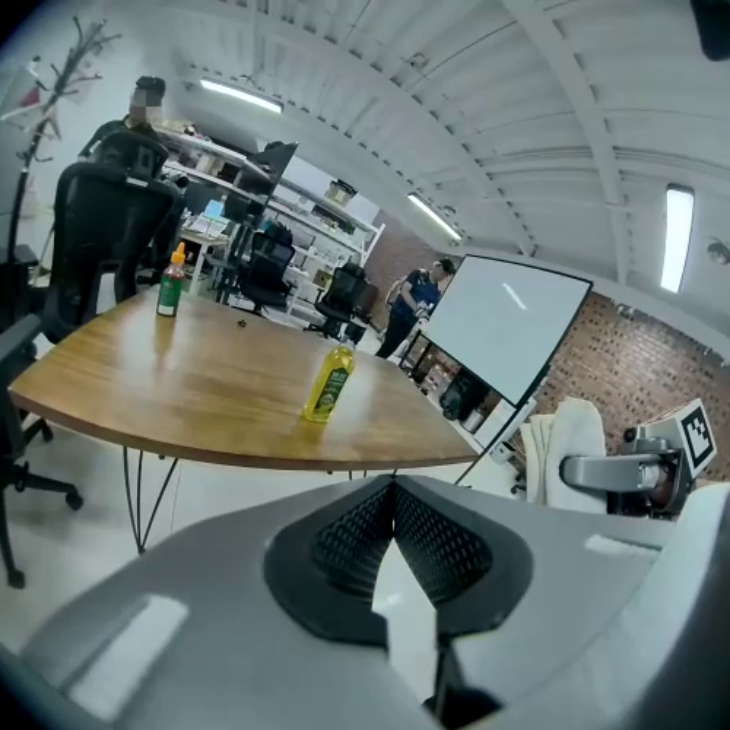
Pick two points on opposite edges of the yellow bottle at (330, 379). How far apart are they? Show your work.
Actual size ≈ 16.2 cm
Opposite edges: (311, 419), (349, 343)
Apparent size = √((349 − 311)² + (419 − 343)²) = 85 px
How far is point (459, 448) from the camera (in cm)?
60.8
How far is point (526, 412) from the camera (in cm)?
243.1
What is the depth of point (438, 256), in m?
4.76
